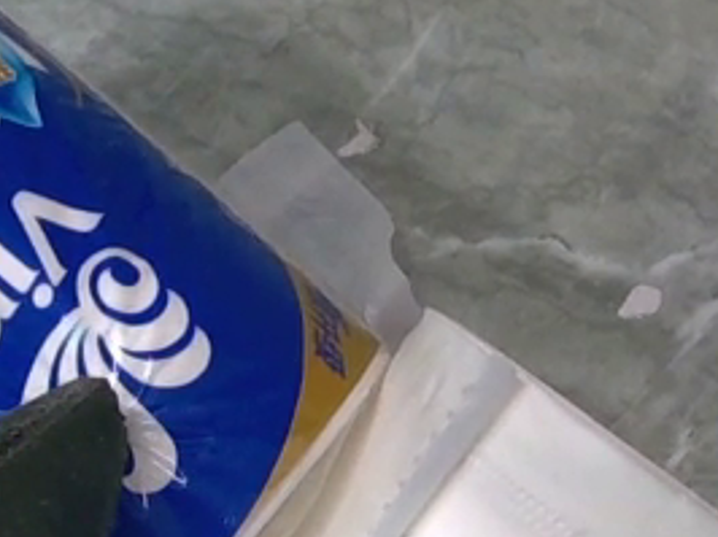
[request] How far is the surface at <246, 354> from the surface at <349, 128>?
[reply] 101 mm
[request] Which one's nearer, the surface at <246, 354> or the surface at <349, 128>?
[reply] The surface at <246, 354>
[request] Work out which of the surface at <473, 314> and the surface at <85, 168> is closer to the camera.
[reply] The surface at <85, 168>
